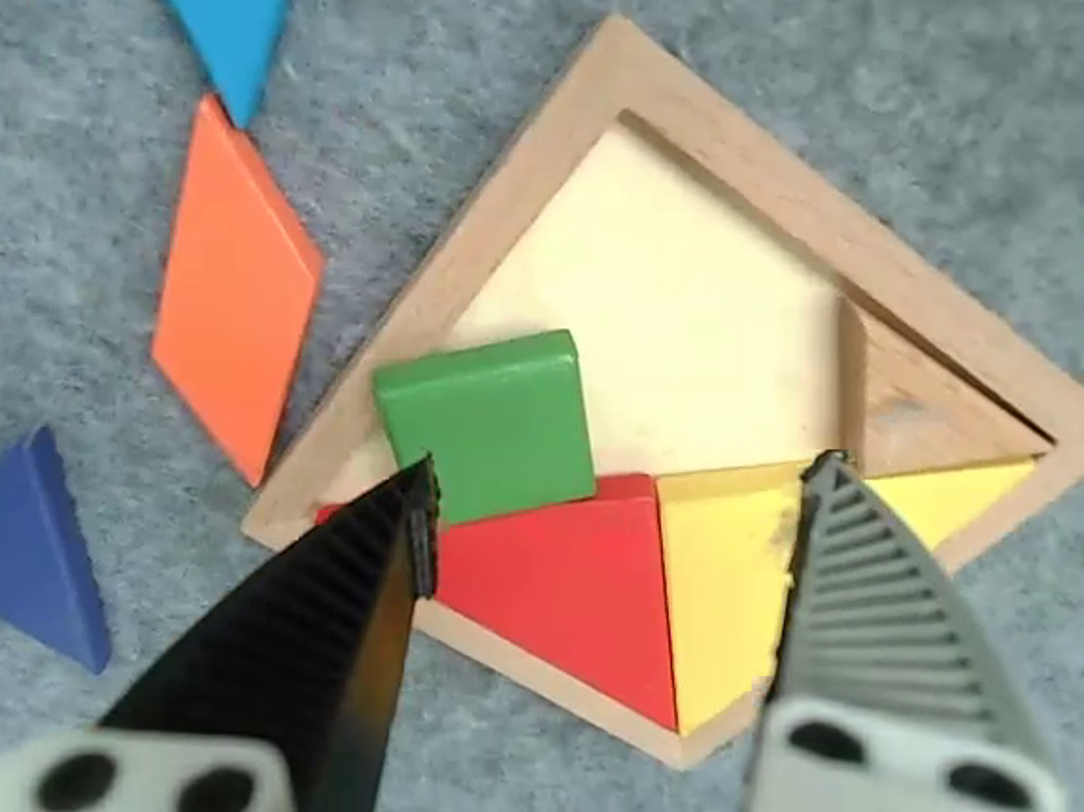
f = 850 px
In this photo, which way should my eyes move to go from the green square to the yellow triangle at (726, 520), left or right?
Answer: right
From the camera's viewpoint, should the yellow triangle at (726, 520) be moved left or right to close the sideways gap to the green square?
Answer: left
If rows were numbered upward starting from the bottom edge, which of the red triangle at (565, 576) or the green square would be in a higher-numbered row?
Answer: the green square
